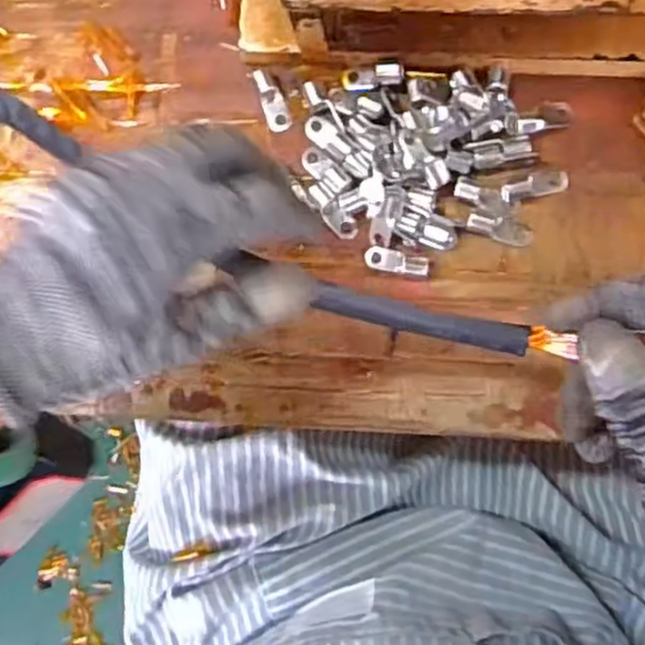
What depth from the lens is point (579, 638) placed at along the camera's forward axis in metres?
0.43

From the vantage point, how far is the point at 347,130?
1.201ft

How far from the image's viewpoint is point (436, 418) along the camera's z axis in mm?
351

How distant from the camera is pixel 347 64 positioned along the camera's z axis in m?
0.38

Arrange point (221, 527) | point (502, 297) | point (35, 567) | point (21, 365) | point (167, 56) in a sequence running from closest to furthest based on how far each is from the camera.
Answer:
point (21, 365) → point (502, 297) → point (167, 56) → point (221, 527) → point (35, 567)

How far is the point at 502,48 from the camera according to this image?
0.36 meters

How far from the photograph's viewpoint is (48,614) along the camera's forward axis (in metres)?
1.09

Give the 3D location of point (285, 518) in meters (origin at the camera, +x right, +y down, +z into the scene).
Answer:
(-0.024, 0.126, 0.461)

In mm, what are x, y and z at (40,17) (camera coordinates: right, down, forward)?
(-156, -168, 405)

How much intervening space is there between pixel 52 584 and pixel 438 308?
97.0 centimetres

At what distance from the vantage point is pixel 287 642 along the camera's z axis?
0.42 meters

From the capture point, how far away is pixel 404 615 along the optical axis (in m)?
0.41

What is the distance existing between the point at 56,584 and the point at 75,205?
101.1 cm

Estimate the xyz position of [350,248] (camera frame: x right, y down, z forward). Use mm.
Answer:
(14, -37, 368)

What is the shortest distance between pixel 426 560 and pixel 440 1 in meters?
0.31

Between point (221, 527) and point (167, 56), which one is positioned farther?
point (221, 527)

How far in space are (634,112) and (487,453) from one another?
269 millimetres

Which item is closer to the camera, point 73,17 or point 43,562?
point 73,17

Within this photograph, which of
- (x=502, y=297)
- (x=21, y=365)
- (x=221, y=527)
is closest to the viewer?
(x=21, y=365)

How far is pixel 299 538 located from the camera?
46.2 cm

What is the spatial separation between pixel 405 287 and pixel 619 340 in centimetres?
13.3

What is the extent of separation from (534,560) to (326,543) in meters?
0.14

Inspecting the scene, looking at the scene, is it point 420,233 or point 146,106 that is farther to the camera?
point 146,106
